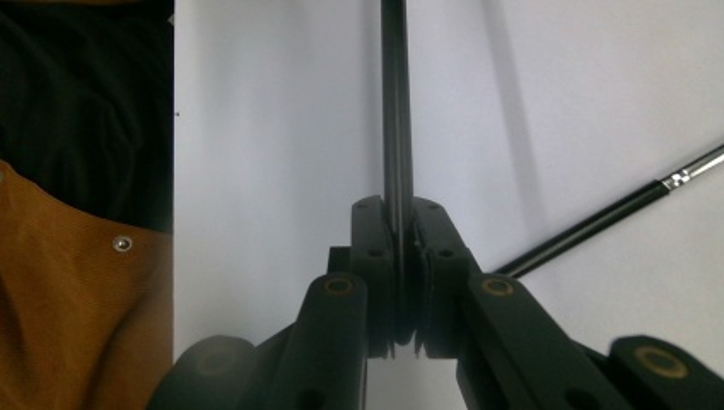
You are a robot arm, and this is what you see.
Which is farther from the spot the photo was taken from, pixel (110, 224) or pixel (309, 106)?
pixel (110, 224)
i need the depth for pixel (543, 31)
approximately 0.162 metres
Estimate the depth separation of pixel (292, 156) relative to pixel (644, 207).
approximately 0.035 metres
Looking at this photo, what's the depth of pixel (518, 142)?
approximately 0.160 metres
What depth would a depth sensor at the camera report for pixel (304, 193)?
approximately 0.177 metres
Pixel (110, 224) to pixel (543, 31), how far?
approximately 0.256 metres
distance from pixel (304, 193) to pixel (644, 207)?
approximately 0.142 metres
